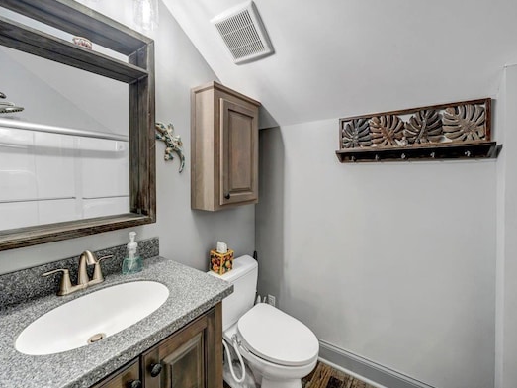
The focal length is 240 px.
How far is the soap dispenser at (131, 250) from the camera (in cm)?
110.0
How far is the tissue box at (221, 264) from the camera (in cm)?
151.8
